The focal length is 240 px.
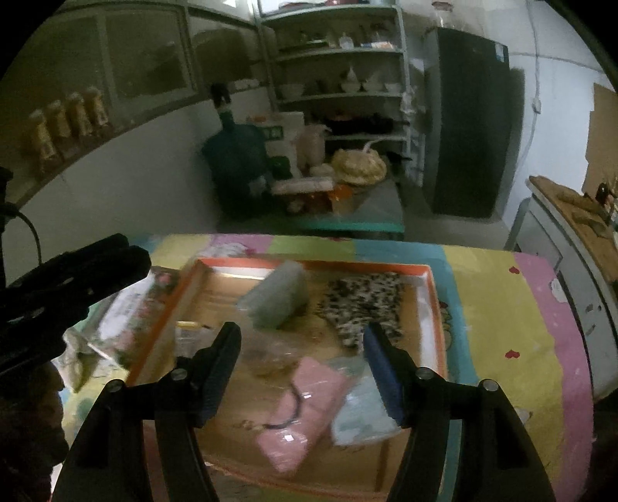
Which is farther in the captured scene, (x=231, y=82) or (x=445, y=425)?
(x=231, y=82)

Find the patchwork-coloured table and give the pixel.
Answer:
(498, 309)

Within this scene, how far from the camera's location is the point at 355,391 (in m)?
0.160

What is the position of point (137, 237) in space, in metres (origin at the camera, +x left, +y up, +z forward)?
(0.412, 0.066, 0.481)

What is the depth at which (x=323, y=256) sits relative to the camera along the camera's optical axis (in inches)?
12.85

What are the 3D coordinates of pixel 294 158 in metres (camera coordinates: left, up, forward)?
(0.056, 0.573, 1.199)

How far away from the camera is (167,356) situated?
0.763 ft

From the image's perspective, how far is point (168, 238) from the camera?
44.1 centimetres

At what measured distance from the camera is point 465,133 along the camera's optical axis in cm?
117.7

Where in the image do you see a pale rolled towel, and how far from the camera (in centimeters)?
(278, 297), 22.1 centimeters

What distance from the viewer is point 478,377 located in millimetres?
164

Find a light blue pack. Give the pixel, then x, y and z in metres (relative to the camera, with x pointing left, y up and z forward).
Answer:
(363, 406), at (-0.044, -0.106, 0.151)

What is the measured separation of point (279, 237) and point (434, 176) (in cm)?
168.4

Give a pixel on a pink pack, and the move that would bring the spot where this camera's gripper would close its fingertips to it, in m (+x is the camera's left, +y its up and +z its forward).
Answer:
(305, 406), offset (0.000, -0.068, 0.024)

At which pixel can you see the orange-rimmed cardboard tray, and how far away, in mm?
[431,294], 219 mm

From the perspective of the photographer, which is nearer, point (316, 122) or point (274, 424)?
point (274, 424)

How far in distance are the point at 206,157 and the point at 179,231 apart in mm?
344

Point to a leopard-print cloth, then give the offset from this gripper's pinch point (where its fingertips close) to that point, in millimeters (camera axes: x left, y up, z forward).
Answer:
(367,301), offset (-61, -1, 97)

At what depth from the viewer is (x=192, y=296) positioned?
298 mm

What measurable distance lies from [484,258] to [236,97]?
136.9 cm

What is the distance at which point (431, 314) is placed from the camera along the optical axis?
8.30 inches

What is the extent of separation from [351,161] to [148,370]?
1.117 m

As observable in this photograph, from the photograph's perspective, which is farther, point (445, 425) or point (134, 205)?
point (134, 205)
